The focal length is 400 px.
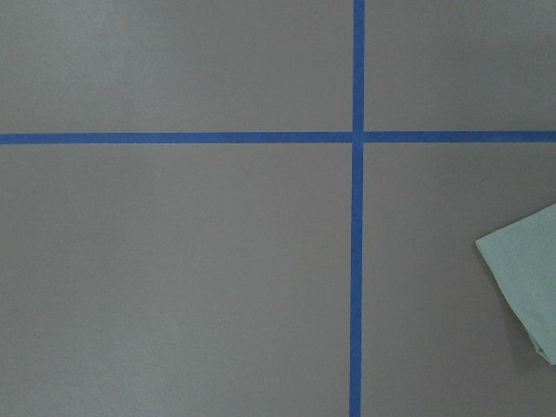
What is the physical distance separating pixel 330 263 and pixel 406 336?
9.1 centimetres

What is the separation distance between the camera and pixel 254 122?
37.0 cm

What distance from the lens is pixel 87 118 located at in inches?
15.17

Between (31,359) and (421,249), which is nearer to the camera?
(421,249)

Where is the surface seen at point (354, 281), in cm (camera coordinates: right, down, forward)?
(6.7, 6.2, 36.0)

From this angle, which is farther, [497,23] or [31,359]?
[31,359]

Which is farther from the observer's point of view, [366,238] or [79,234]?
[79,234]

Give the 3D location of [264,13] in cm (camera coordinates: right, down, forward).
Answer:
(-1.3, -18.1, 37.1)

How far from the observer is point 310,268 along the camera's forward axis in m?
0.363

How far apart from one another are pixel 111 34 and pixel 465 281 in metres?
0.396

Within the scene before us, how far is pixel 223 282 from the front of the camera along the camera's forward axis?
370mm

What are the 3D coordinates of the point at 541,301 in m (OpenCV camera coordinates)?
(0.224, 0.077, 0.342)

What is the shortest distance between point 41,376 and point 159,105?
283 mm

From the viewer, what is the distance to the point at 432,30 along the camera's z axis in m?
0.357

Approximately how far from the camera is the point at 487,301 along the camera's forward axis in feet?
1.144

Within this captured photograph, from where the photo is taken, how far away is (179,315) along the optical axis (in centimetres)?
37.4

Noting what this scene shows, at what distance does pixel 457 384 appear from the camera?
0.350 metres

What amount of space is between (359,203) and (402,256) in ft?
0.197

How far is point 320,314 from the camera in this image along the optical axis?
14.24 inches

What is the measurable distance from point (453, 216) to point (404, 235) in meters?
0.045

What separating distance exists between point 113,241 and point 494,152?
1.160 ft
